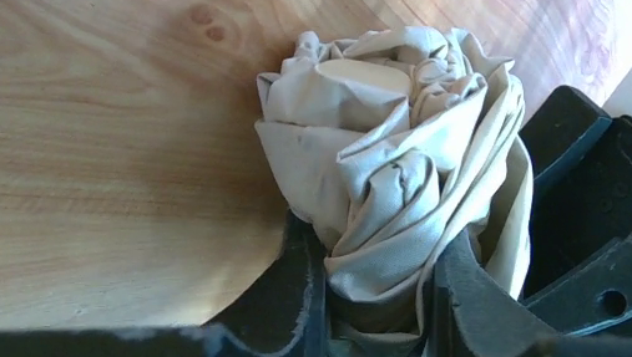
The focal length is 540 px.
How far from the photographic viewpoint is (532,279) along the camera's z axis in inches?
7.39

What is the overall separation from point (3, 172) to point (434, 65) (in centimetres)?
8.1

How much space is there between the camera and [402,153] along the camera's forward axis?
0.348 feet

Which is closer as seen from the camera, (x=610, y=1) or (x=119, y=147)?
(x=119, y=147)

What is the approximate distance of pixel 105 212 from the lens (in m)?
0.11

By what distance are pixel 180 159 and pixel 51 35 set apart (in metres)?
0.04

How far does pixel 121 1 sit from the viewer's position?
9.1 cm

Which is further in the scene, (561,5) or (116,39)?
(561,5)

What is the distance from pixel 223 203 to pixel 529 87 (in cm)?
19.2

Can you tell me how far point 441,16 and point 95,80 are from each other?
0.365ft

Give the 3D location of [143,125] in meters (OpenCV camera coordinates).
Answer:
(-0.032, -0.010, 0.105)

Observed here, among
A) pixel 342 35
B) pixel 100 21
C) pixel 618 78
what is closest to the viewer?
pixel 100 21

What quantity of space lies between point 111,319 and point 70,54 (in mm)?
60

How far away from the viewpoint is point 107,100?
9.8cm

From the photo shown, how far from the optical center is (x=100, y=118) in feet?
0.32

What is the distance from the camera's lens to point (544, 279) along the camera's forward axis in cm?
18.5

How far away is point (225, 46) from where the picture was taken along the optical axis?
11.1 cm

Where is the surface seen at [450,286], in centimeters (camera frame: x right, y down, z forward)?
(2.4, 1.9, 9.3)

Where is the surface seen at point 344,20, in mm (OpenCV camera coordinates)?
(7, -40, 133)

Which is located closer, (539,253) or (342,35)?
(342,35)

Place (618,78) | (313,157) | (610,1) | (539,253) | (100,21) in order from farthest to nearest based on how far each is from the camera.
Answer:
(618,78) > (610,1) > (539,253) > (313,157) > (100,21)

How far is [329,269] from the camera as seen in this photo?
0.11 meters
